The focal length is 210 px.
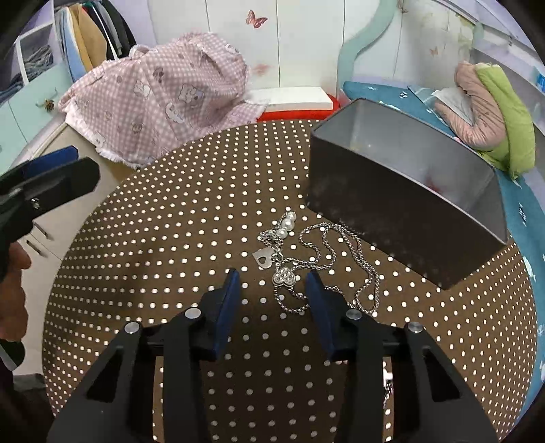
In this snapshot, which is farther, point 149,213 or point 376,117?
point 149,213

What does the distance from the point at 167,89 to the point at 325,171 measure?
71.9 centimetres

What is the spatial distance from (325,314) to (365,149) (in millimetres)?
175

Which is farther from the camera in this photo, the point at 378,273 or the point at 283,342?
the point at 378,273

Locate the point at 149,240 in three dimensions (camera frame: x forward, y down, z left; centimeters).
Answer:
(16.4, 1.6, 10.9)

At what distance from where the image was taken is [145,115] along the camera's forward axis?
53.8cm

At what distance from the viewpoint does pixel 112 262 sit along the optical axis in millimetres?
152

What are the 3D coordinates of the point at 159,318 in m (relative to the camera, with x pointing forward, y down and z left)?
(0.123, 0.069, 0.080)

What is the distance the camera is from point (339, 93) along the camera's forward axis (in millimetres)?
1135

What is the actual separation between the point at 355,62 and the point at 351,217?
4.550 ft

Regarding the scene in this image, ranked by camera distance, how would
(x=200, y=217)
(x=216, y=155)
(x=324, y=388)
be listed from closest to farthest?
(x=324, y=388) → (x=200, y=217) → (x=216, y=155)

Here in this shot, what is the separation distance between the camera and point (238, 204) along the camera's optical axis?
0.586 ft

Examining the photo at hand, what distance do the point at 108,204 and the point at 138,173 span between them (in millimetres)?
56

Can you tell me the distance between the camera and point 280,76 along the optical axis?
1107 millimetres

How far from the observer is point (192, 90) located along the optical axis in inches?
25.40

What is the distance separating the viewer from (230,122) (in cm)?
99.7

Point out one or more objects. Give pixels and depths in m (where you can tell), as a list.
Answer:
- round polka-dot table (170,239): 0.163 m
- silver chain necklace (332,255)
- studded heart pendant (284,277): 0.131 m
- dark box (392,218): 0.116 m
- flat heart tag (263,258): 0.147 m

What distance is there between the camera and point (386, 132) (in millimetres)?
161
